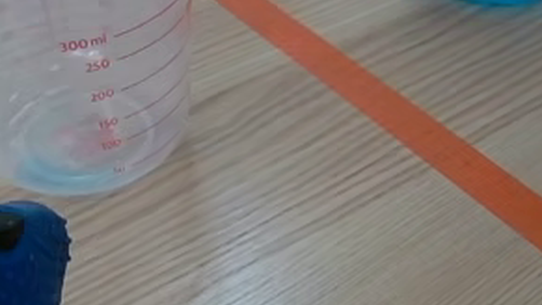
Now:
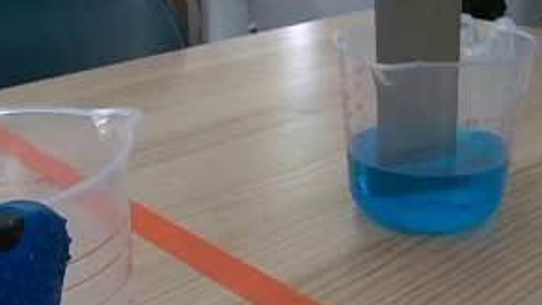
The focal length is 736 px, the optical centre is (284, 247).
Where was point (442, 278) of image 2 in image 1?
[497, 55]
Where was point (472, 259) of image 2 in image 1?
[530, 37]
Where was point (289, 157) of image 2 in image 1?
out of view
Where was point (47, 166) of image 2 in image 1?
out of view
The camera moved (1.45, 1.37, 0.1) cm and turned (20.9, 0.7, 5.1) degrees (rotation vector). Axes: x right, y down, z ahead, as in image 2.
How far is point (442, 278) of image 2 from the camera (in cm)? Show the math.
Match in image 1: (497, 55)
Lens distortion: small
Without the rotation = (497, 55) rotated by (-20.9, -0.7, -5.1) degrees = (475, 311)
Disparity in x = 475 − 442 = 33 px
Pixels from centre = 475 − 284 = 191 px
Depth = (focal length × move right − pixels from centre × move ahead) / disparity = (736 × 1.45 − 191 × 0.1) / 33 = (1067.2 − 19.1) / 33 = 1048.1 / 33 = 31.8 cm
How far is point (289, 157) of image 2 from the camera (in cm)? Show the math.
Match in image 1: out of view, so can't triangulate
Estimated depth ≈ 45.1 cm
